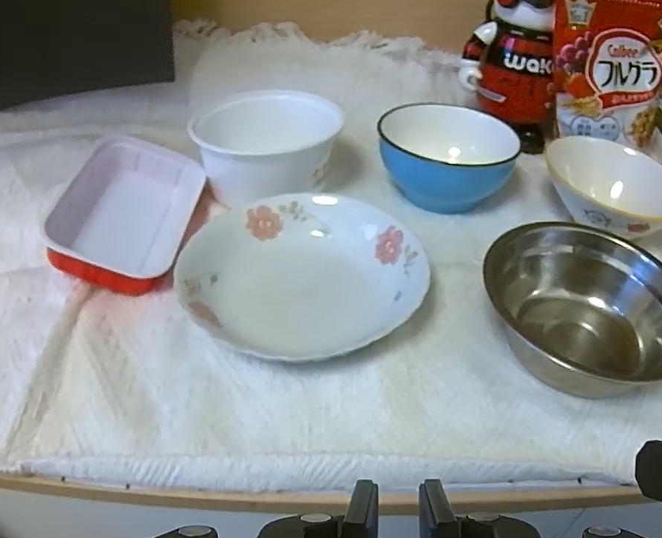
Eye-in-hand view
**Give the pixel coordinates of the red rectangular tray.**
x=124, y=214

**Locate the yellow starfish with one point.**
I'd need a view that shows the yellow starfish, and this one doesn't.

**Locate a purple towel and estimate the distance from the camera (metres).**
I can't see the purple towel here.

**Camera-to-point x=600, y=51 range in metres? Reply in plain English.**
In camera coordinates, point x=600, y=51 has a depth of 0.548 m.

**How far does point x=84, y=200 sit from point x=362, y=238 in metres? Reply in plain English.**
The Euclidean distance from point x=362, y=238 to point x=84, y=200 measures 0.251 m.

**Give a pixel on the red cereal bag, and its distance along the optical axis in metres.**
x=618, y=60, 0.564 m

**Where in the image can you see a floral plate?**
x=301, y=275

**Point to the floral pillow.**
No floral pillow in view, so I can't say.

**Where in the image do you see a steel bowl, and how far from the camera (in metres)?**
x=592, y=307, 0.428 m

